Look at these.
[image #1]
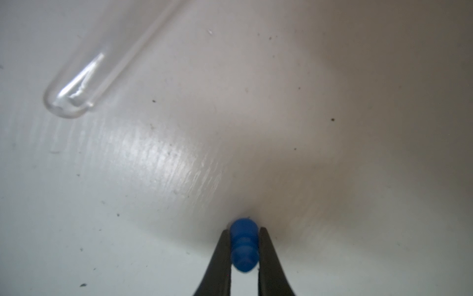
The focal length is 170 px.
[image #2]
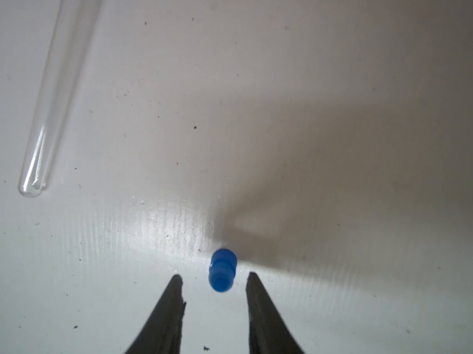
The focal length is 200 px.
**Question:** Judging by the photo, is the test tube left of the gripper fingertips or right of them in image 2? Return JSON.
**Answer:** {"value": "left"}

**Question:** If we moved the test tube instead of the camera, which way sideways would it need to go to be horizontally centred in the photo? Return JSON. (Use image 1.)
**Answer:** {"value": "right"}

